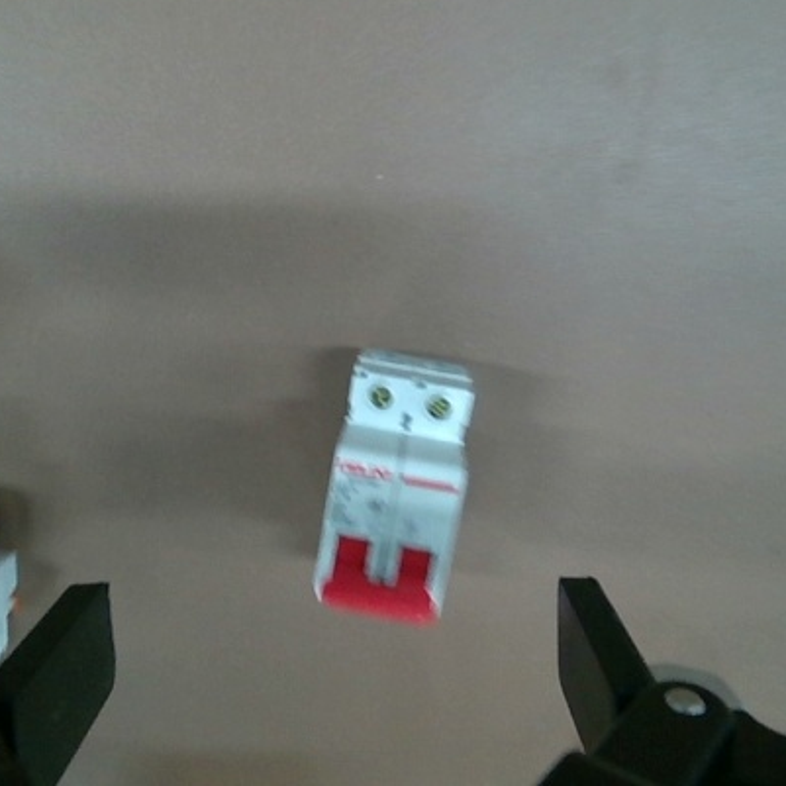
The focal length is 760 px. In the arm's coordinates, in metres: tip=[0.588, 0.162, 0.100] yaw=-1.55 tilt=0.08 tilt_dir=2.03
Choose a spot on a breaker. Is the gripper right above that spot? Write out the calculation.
Breaker: at (398, 485)
Going straight down, the gripper lands at: (357, 505)
Gap right in the picture: about 0.011 m
Gap up in the picture: about 0.006 m
Picture right, in the arm's axes = (cos(yaw), sin(yaw)) = (cos(-1.55), sin(-1.55)) = (0.021, -1.000)
Picture up, in the arm's axes = (-sin(yaw), cos(yaw)) = (1.000, 0.021)
Move = gap right * picture right + gap up * picture up = 0.011 * (0.021, -1.000) + 0.006 * (1.000, 0.021) = (0.006, -0.011) m
Target = tip + move = (0.588, 0.162) + (0.006, -0.011) = (0.594, 0.151) m
Distance to move = sqrt(0.006^2 + (-0.011)^2) = 0.013 m
Lined up (within 0.02 m)? 0.013 < 0.02, so yes
